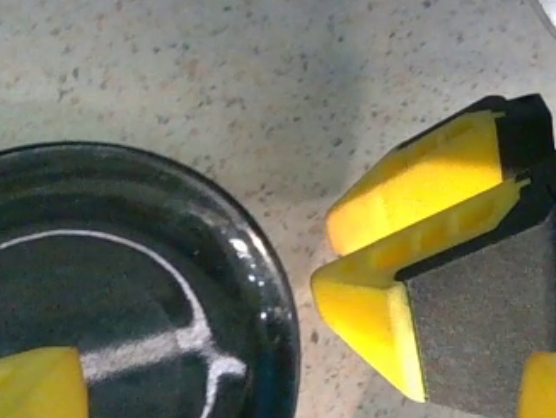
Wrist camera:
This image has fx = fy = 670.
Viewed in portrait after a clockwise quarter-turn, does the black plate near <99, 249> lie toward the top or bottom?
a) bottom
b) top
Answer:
b
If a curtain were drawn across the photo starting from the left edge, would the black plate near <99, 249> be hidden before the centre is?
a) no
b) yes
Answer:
b
